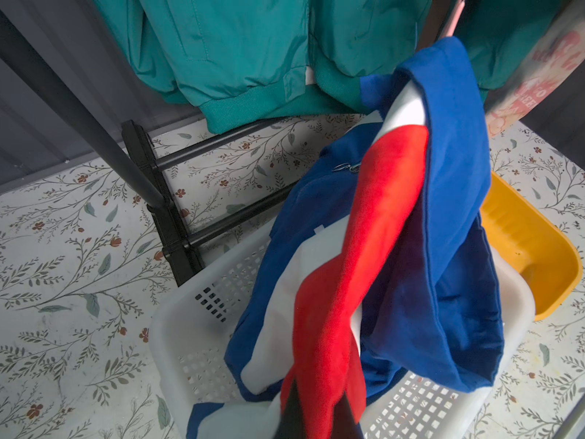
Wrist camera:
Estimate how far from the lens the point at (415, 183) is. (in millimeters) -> 106 mm.
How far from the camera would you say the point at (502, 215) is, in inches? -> 15.1 in.
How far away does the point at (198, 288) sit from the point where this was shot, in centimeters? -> 26.8 cm.
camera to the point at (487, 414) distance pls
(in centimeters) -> 28.7 cm.
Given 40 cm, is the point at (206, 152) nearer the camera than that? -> Nope.
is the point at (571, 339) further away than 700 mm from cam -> Nope.
